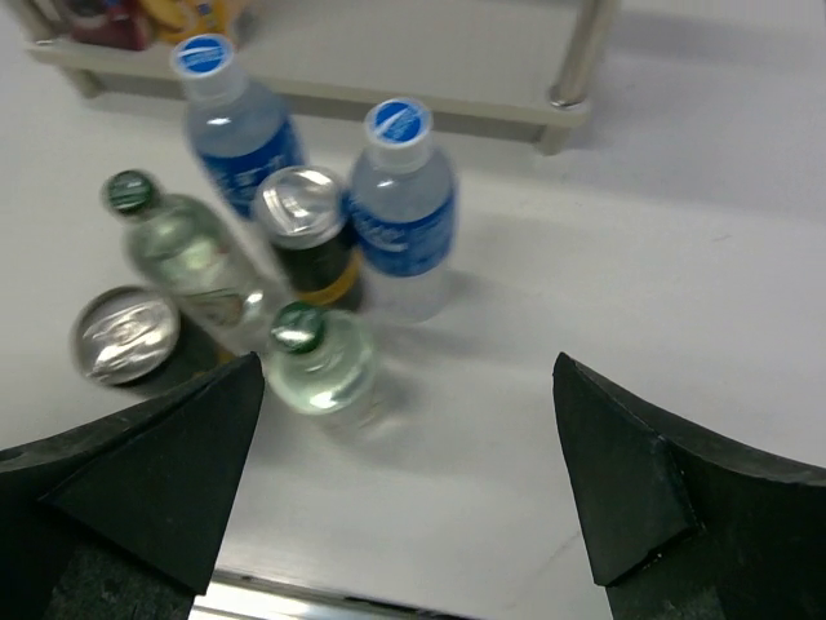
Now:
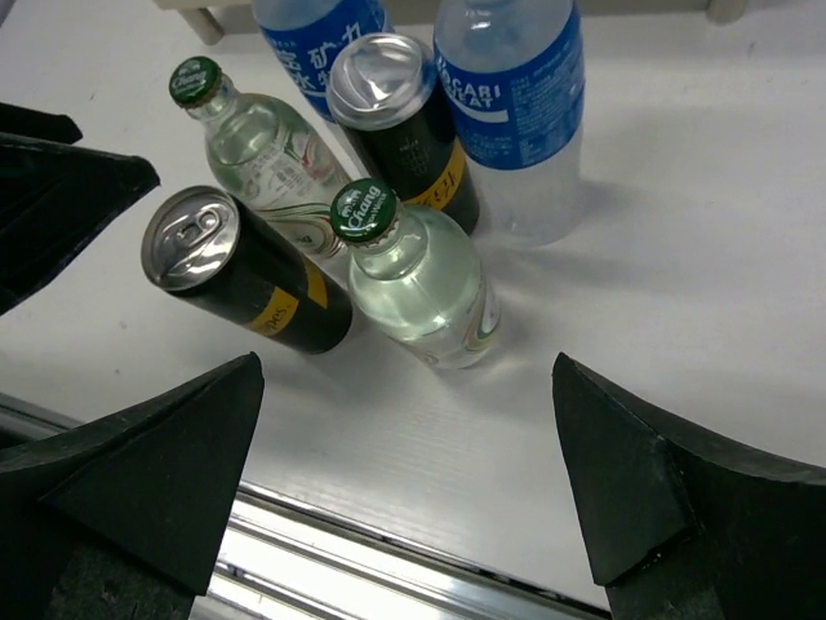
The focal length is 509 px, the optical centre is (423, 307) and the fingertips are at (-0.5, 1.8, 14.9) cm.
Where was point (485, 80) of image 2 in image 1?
[391, 226]
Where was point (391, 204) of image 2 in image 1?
[324, 322]
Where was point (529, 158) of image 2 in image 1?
[416, 271]
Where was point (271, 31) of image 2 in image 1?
[206, 156]
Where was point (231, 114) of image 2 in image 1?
[157, 217]
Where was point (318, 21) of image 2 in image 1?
[248, 154]
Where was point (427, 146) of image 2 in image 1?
[335, 257]
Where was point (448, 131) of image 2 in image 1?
[349, 241]
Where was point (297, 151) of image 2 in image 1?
[217, 250]
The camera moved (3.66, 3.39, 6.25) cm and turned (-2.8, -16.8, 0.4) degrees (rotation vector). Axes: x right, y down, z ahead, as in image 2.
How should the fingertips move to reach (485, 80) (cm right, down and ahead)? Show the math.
Match in image 1: (391, 226)
Lens distortion: small
With the camera's turn undone = (391, 226) rotated by (2.8, 16.8, -0.4) degrees = (542, 197)
Disparity in y = 197 - 80 = 117 px
Pixels from centre = 197 - 307 = -110 px
Depth = (focal length × move down - pixels from centre × move ahead) / disparity = (509 × 3.39 - (-110) × 6.25) / 117 = (1725.51 - (-687.5)) / 117 = 2413.01 / 117 = 20.6 cm
Right of the camera = (x - centre x) × depth / focal length = (485 - 423) × 20.6 / 509 = 2.5 cm
Down from the camera = (y - centre y) × depth / focal length = (80 - 307) × 20.6 / 509 = -9.2 cm
Offset = (right, down, depth) - fingertips = (2.5, -9.2, 20.6) - (-0.5, 1.8, 14.9) = (3.0, -11.0, 5.7) cm
Would the fingertips close on that exact spot? no
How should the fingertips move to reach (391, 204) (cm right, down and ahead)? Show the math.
Match in image 1: (324, 322)
Lens distortion: small
With the camera's turn undone = (324, 322) rotated by (2.8, 16.8, -0.4) degrees = (475, 297)
Disparity in y = 297 - 204 = 93 px
Pixels from centre = 297 - 307 = -10 px
Depth = (focal length × move down - pixels from centre × move ahead) / disparity = (509 × 3.39 - (-10) × 6.25) / 93 = (1725.51 - (-62.5)) / 93 = 1788.01 / 93 = 19.2 cm
Right of the camera = (x - centre x) × depth / focal length = (391 - 423) × 19.2 / 509 = -1.2 cm
Down from the camera = (y - centre y) × depth / focal length = (204 - 307) × 19.2 / 509 = -3.9 cm
Offset = (right, down, depth) - fingertips = (-1.2, -3.9, 19.2) - (-0.5, 1.8, 14.9) = (-0.7, -5.7, 4.3) cm
Would the fingertips close on that exact spot? no
